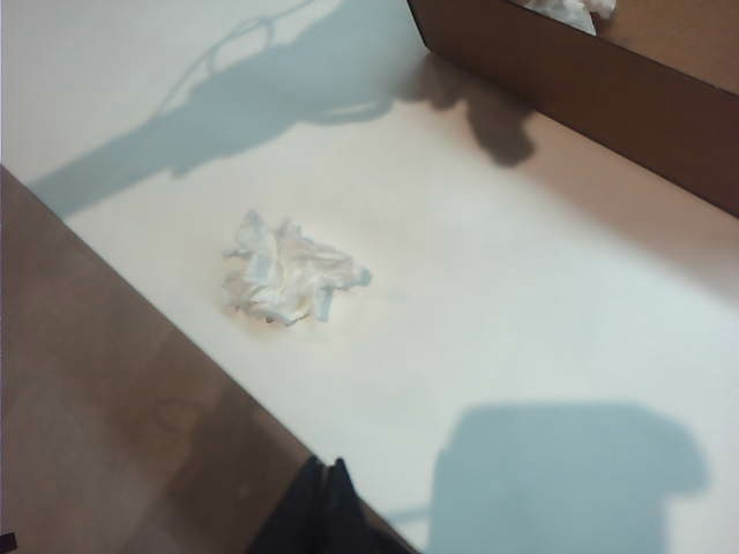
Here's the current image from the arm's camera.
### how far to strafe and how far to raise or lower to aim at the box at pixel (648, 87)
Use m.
right: 0.100, then up: 0.042

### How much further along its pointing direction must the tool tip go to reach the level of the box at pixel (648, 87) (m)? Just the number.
0.129

